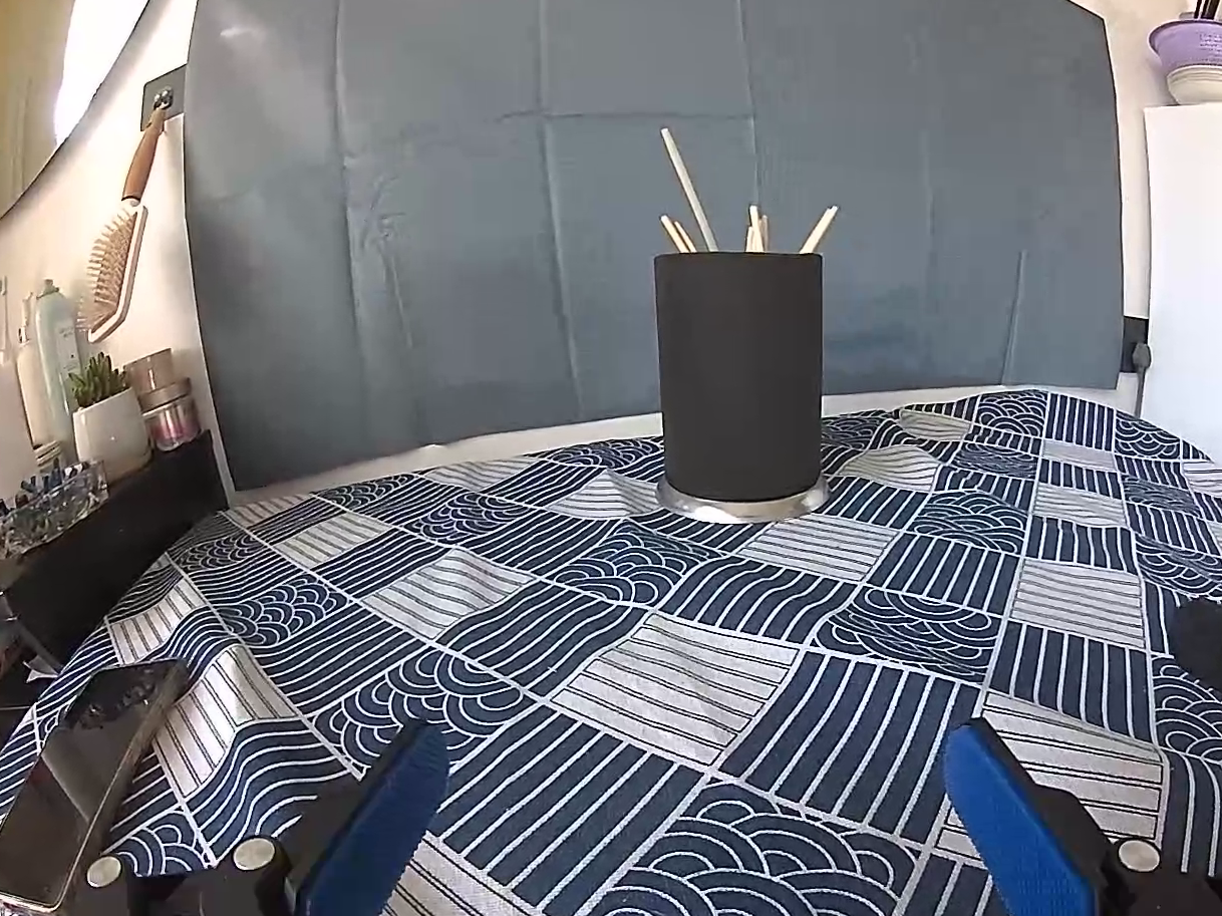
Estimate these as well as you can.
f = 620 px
(1) The black cylindrical holder is how far from the camera, in metres?
Solution: Somewhere near 0.325m.
(2) I'd like to know the width of the black cylindrical holder. Use metres.
Solution: It's about 0.098m across.
